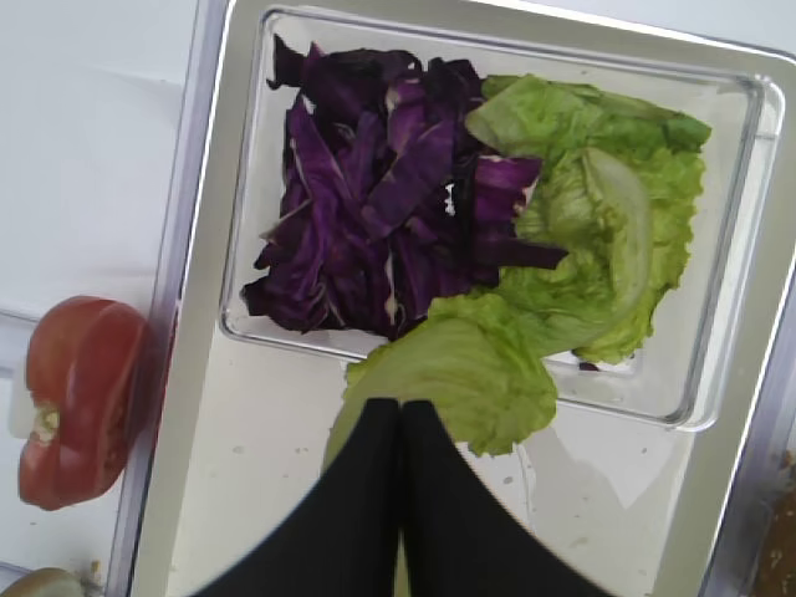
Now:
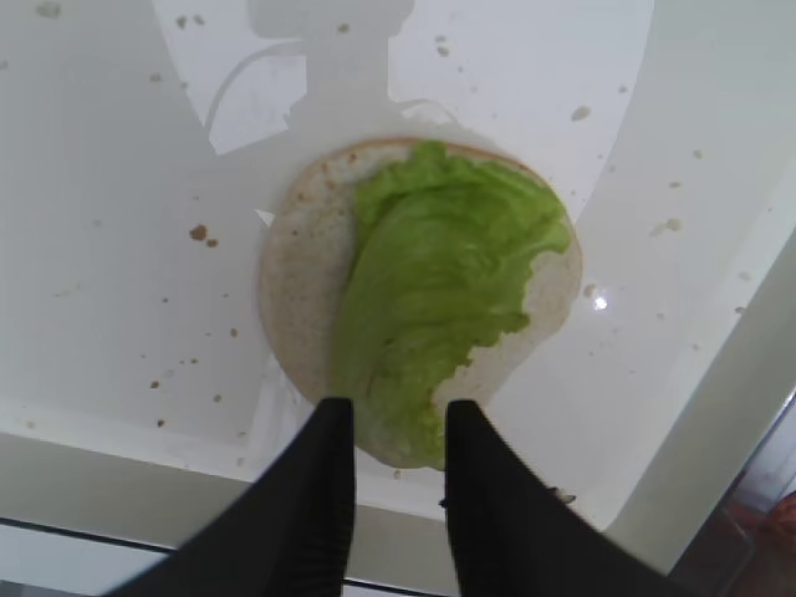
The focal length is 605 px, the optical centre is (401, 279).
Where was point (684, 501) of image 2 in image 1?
out of view
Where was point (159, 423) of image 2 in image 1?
out of view
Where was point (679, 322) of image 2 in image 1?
out of view
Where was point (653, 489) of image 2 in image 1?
out of view
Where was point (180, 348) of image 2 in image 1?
out of view
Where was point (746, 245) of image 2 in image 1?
[633, 553]
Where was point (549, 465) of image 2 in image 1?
out of view
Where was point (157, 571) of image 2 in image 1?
on the gripper
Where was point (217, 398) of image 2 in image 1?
out of view
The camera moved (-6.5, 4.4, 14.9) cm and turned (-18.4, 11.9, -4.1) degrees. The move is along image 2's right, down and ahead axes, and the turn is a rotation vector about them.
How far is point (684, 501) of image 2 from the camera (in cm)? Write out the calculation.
In image 1: out of view, so can't triangulate
Estimated depth ~ 20.3 cm
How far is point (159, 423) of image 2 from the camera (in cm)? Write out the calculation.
In image 1: out of view, so can't triangulate
Estimated depth ~ 19.2 cm
